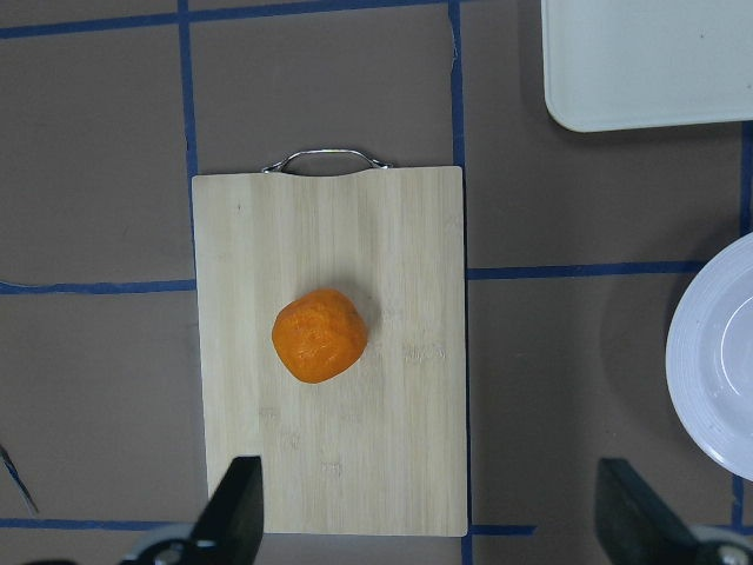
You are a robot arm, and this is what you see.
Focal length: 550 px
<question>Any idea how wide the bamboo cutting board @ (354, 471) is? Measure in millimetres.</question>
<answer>242</answer>
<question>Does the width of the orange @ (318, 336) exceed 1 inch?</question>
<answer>Yes.</answer>
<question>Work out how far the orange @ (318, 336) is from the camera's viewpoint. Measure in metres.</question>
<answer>0.424</answer>
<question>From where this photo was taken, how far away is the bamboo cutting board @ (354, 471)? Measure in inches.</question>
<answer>19.8</answer>
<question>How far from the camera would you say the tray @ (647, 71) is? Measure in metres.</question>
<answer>0.457</answer>
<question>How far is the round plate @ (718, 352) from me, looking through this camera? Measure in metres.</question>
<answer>0.461</answer>
